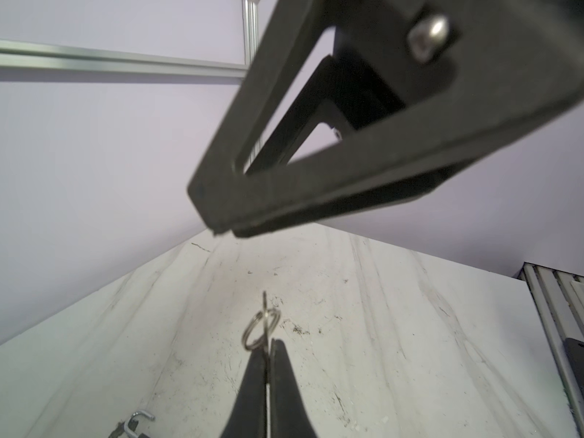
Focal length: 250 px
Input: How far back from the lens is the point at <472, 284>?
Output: It's about 20.9 inches away.
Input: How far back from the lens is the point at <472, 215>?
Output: It's about 23.9 inches away.
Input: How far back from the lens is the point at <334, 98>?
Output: It's about 4.1 inches away.
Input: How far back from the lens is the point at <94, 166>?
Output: It's about 17.0 inches away.
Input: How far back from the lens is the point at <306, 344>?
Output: It's about 15.3 inches away.
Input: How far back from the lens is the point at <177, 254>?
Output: It's about 22.7 inches away.
